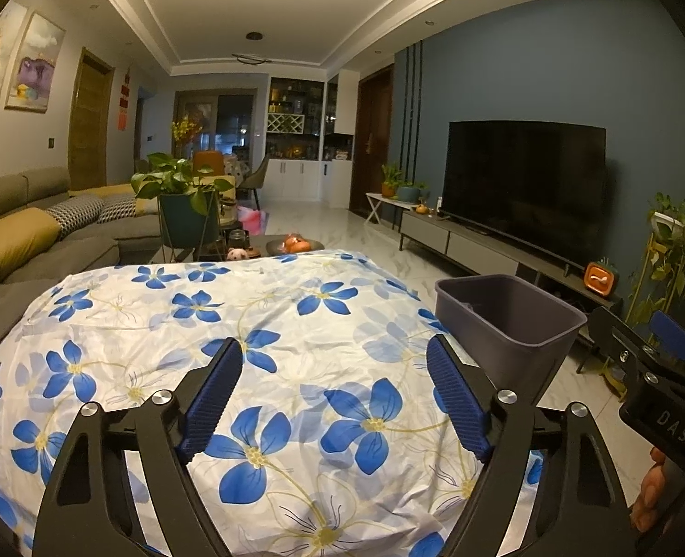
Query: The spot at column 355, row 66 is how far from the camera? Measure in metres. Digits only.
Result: 3.51
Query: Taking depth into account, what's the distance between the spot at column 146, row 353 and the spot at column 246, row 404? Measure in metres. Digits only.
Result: 0.15
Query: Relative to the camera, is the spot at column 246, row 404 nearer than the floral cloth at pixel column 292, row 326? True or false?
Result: true
